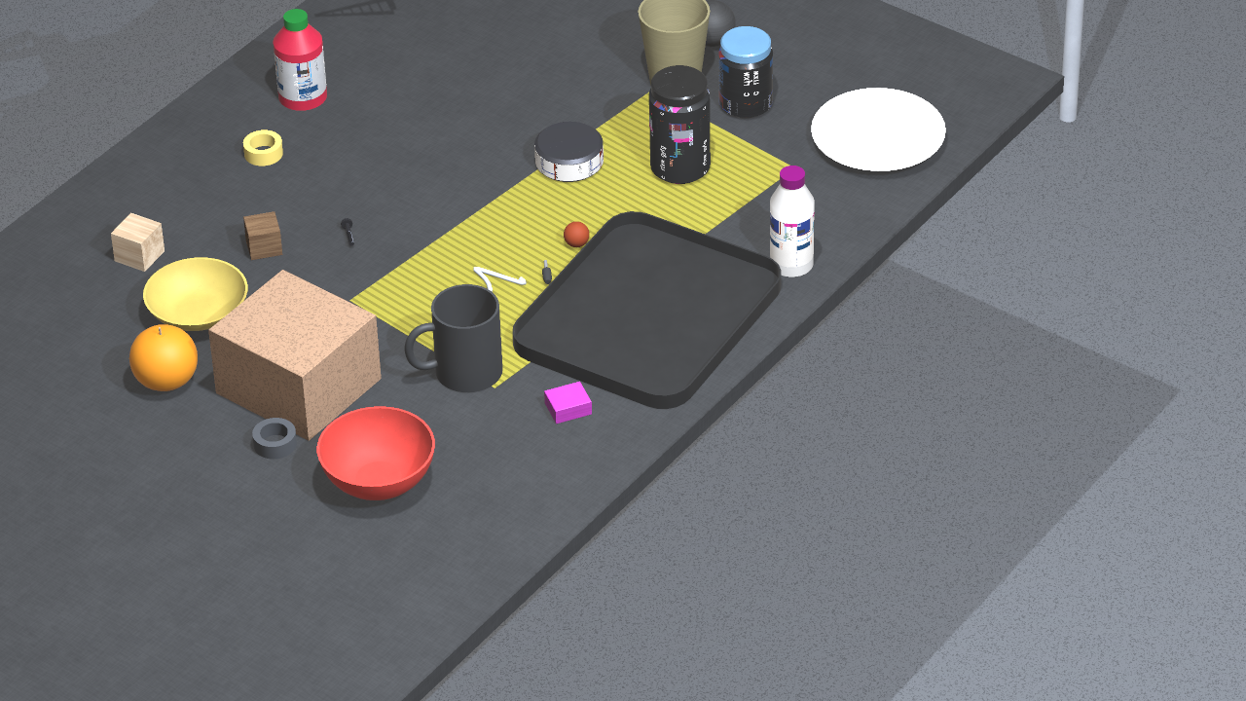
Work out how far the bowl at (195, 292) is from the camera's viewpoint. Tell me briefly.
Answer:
It's roughly 4.8 metres from the lens.
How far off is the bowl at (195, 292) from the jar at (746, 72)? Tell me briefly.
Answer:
I get 0.7 metres.
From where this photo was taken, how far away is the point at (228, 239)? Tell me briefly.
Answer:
Roughly 4.9 metres from the viewpoint.
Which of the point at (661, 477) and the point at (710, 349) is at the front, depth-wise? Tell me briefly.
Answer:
The point at (710, 349) is closer.
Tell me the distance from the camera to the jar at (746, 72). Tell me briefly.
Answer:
5.0 metres from the camera.
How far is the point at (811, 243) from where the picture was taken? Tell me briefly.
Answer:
4.8 metres.
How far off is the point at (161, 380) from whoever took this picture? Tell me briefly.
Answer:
It's about 4.6 metres away.
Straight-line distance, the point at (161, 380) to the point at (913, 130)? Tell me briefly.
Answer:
About 1.0 metres, straight-line.
